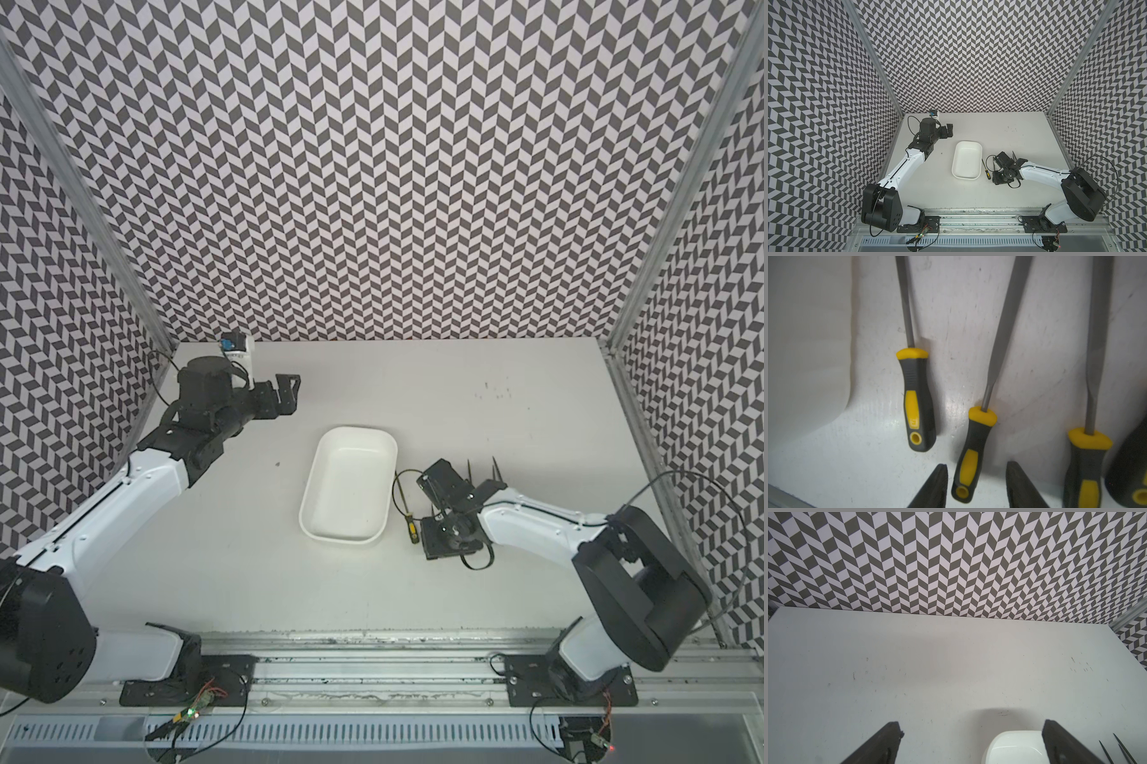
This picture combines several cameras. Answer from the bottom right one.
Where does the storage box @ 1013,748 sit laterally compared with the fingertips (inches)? right 4.4 in
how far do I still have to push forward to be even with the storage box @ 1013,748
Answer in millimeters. 116 mm
